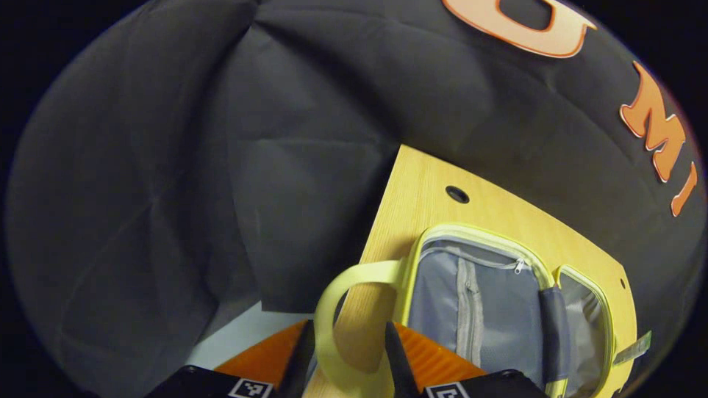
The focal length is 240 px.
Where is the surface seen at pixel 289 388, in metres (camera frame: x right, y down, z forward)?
(-0.025, 0.081, 0.059)

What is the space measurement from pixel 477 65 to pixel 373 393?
574 mm

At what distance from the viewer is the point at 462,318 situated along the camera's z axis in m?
0.189

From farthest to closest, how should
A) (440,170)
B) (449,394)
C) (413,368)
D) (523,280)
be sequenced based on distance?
(440,170), (523,280), (413,368), (449,394)

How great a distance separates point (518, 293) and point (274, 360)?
29.5 cm

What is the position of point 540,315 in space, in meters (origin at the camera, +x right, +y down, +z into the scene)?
(0.246, 0.160, 0.197)

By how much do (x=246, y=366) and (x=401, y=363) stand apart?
0.225 feet

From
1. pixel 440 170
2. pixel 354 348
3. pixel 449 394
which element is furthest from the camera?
pixel 440 170

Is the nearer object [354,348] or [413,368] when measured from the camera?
[413,368]

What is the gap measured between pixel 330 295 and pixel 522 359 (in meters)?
0.231

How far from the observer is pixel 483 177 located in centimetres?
53.1

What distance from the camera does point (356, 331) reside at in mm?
169

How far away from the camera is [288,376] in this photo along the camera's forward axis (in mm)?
66

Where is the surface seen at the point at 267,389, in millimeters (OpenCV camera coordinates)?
(-32, 75, 52)

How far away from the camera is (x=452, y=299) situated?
0.209 metres

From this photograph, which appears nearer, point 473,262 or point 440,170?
point 473,262

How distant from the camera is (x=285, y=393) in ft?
0.179

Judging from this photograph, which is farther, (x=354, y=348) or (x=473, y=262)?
(x=473, y=262)

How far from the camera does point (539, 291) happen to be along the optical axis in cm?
22.9

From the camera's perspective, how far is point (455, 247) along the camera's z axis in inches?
10.34

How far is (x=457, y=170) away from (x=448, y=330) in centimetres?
44.0

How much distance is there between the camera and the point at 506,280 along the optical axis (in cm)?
24.0

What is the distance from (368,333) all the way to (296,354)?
10.5 cm
